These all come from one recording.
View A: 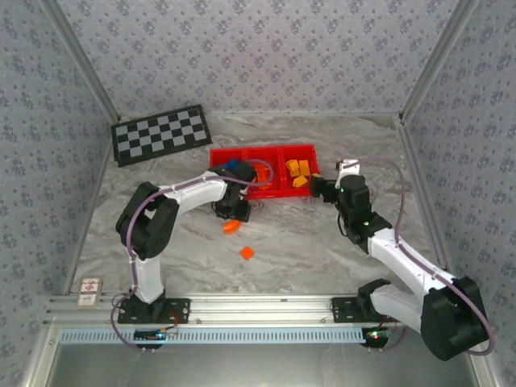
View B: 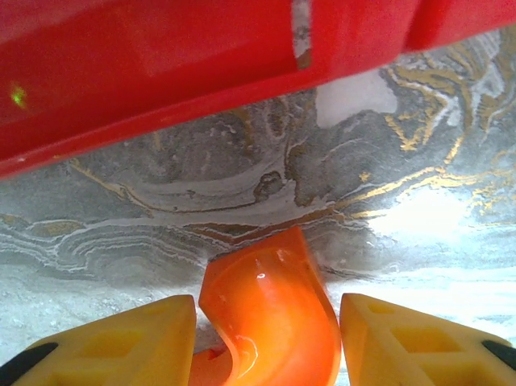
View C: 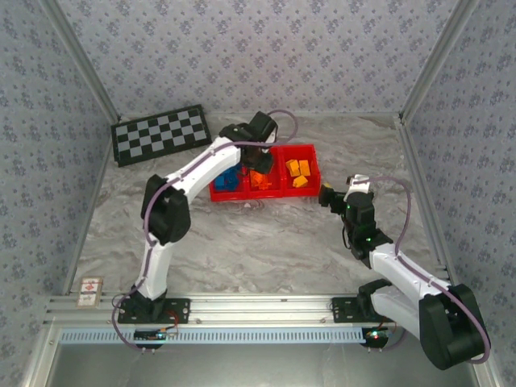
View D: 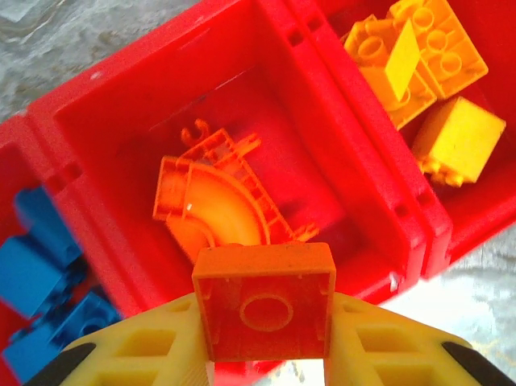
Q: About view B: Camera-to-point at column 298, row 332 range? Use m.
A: Approximately 0.089 meters
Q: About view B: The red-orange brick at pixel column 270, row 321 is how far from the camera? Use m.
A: Approximately 0.089 meters
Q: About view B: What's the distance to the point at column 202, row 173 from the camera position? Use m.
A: Approximately 0.089 meters
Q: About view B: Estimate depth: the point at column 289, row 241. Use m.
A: Approximately 0.092 meters
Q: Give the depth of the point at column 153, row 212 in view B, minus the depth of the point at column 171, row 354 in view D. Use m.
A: 0.034 meters
